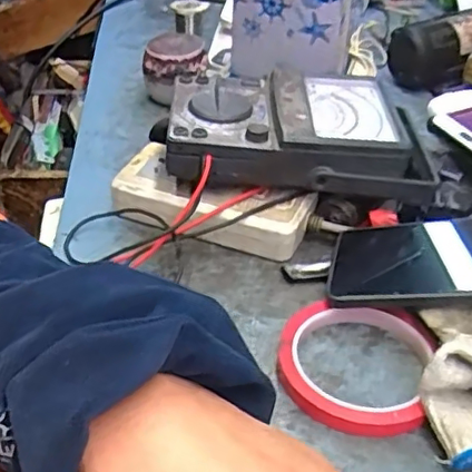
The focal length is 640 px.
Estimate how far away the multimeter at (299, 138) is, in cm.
48.2
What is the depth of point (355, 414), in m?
0.38
